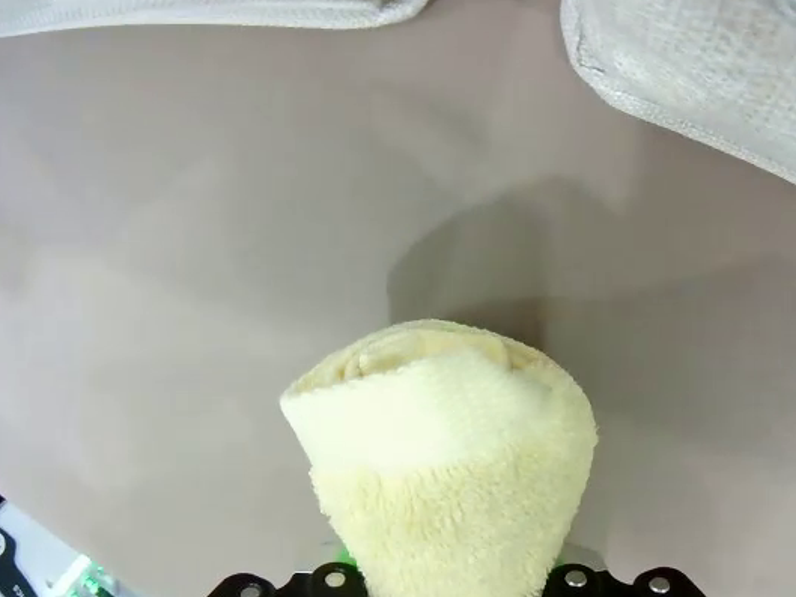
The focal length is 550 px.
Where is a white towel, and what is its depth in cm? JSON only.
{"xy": [446, 435], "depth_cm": 10.2}
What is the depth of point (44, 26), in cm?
14.3
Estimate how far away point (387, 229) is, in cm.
15.5
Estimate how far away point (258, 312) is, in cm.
17.6
